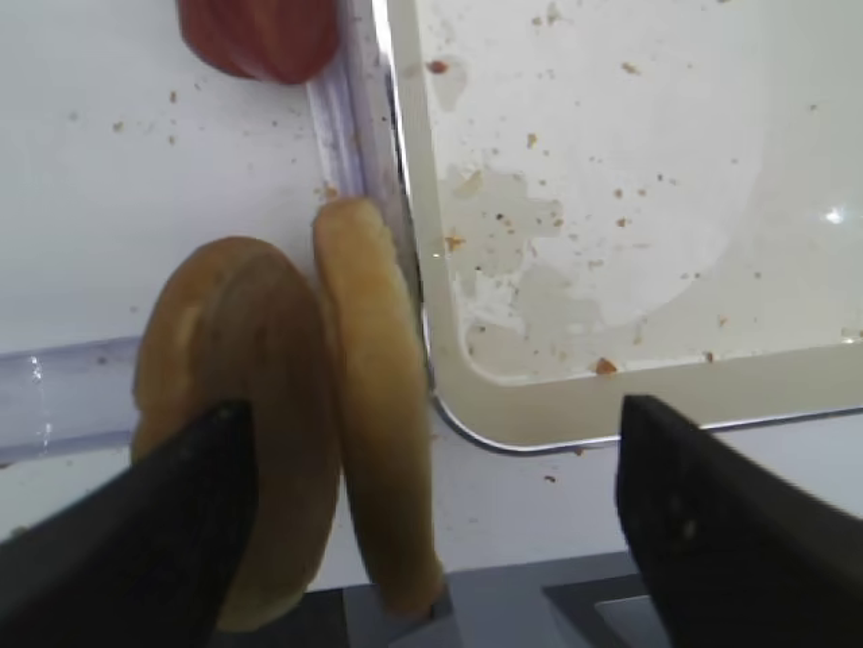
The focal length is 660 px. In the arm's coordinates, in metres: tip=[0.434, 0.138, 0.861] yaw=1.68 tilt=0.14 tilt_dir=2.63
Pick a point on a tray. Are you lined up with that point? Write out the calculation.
Tray: at (634, 189)
Where the gripper would land: (438, 444)
Gap right in the picture ≈ 0.065 m
Gap up in the picture ≈ 0.036 m
Picture right, in the arm's axes = (cos(yaw), sin(yaw)) = (cos(1.68), sin(1.68)) = (-0.109, 0.994)
Picture up, in the arm's axes = (-sin(yaw), cos(yaw)) = (-0.994, -0.109)
Move = gap right * picture right + gap up * picture up = 0.065 * (-0.109, 0.994) + 0.036 * (-0.994, -0.109) = (-0.043, 0.061) m
New position = tip + move = (0.434, 0.138) + (-0.043, 0.061) = (0.391, 0.199) m
Length of the move = sqrt((-0.043)^2 + 0.061^2) = 0.075 m
Lined up (within 0.02 m)? 0.075 >= 0.02, so no
